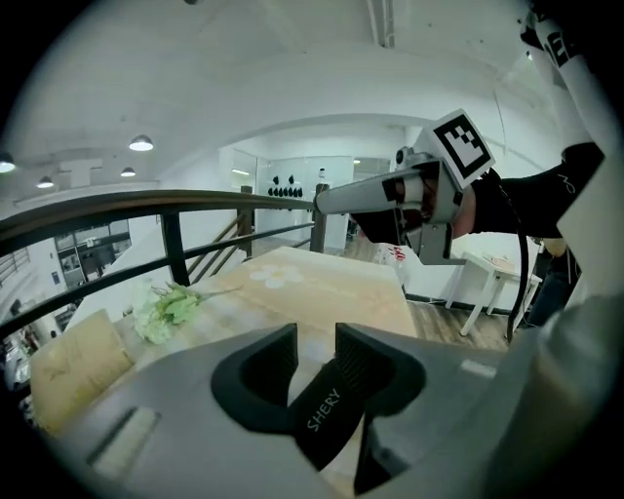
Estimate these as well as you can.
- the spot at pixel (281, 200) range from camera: 917 millimetres
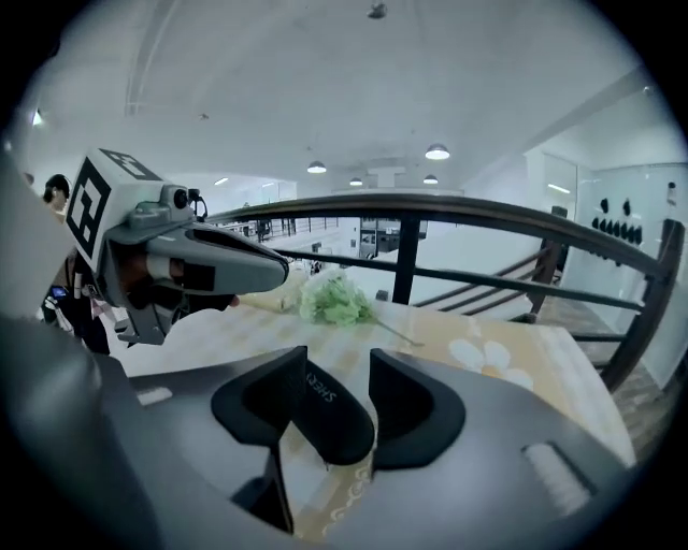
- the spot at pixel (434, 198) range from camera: 390 millimetres
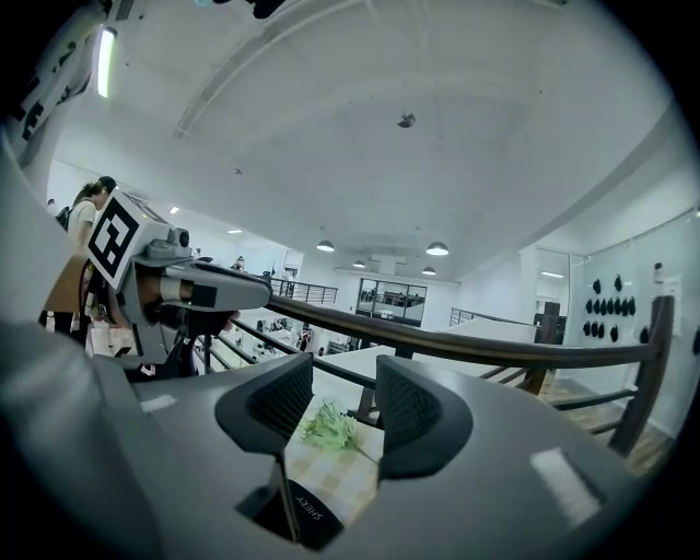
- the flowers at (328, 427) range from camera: 299 millimetres
